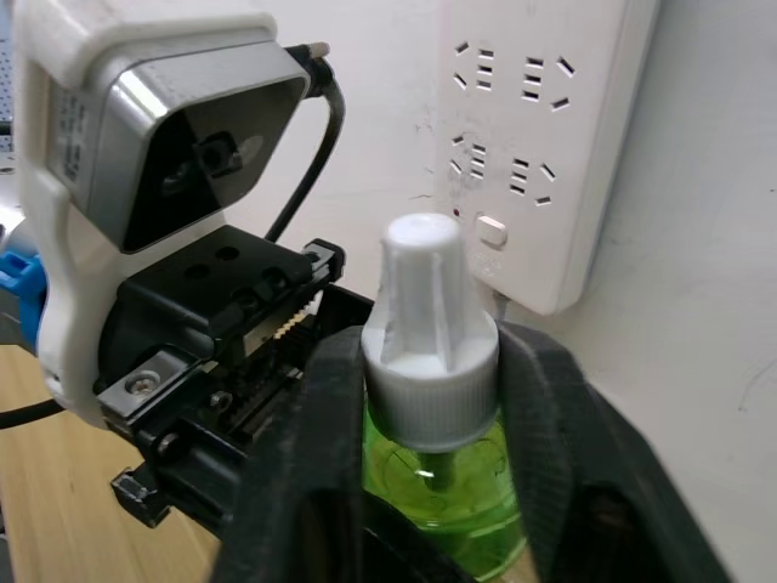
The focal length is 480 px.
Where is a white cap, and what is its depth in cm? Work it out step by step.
Position in the image: (430, 339)
Edges: (429, 214), (429, 452)
Size in the image = 452 - 214 = 238 px
Actual size: about 4.4 cm
Distance from the camera = focal length * actual size / size in the image = 480 * 4.4 / 238 = 8.9 cm
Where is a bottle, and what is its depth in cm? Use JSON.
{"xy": [435, 448], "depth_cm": 9.0}
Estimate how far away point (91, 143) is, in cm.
8.5
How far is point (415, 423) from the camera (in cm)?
8.6
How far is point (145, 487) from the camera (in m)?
0.111
